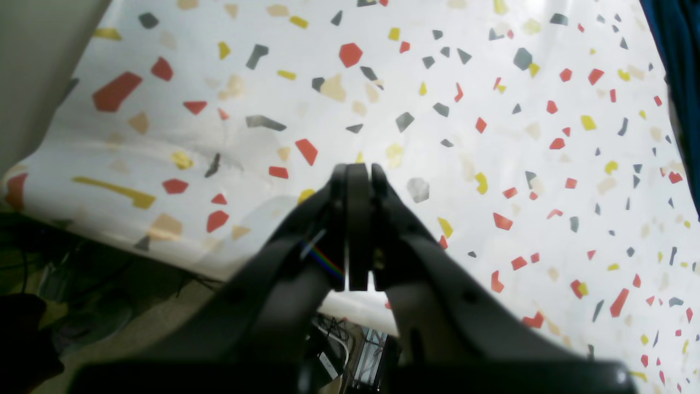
(1) Check the photo: how much farther is the surface at (569,86) than the surface at (261,96)? (in centimetres)
Solution: Roughly 4.4 cm.
(2) In this picture, how far from the camera is the surface at (228,65)? (in centimetres)
Solution: Roughly 14.8 cm.
(3) What's the depth of the surface at (558,109) in this frame? (in centimetres)
Solution: Roughly 19.4 cm.
(4) Does the surface at (670,199) lie beyond 50 cm of the camera? Yes or no?
Solution: No.
(5) camera to the surface at (584,262) distance pls
(in centimetres)
Solution: Roughly 19.2 cm.
(6) How long would a straight line from the surface at (228,65) to the surface at (558,109) be? (in centimetres)
Solution: Roughly 20.3 cm.
(7) please estimate depth for the surface at (639,367)
(in centimetres)
Solution: Roughly 19.3 cm.
(8) What's the distance between the surface at (569,86) and the surface at (670,199)? (in centimetres)
Solution: Roughly 11.7 cm.
